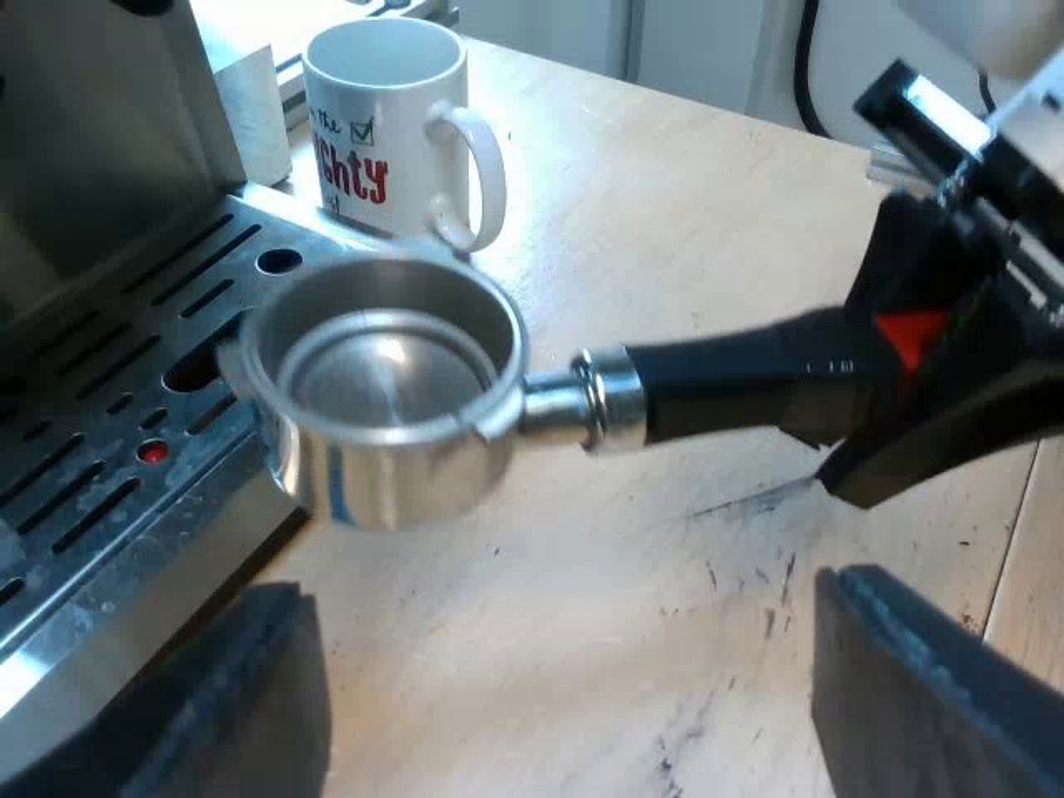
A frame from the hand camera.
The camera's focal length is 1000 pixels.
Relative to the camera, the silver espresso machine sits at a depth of 436 millimetres.
